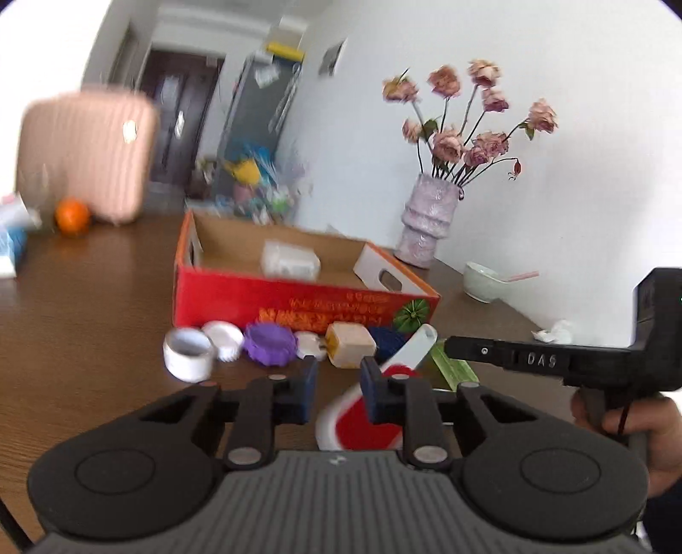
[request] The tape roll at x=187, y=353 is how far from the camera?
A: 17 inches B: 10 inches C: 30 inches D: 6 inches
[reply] B
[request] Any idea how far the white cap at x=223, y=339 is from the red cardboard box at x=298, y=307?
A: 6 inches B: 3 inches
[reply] B
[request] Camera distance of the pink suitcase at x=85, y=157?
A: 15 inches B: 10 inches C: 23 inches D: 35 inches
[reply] A
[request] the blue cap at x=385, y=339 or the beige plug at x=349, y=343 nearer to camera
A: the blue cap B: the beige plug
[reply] B
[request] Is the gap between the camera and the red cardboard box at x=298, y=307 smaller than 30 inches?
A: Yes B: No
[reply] A
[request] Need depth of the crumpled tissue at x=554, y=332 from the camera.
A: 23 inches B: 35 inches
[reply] A
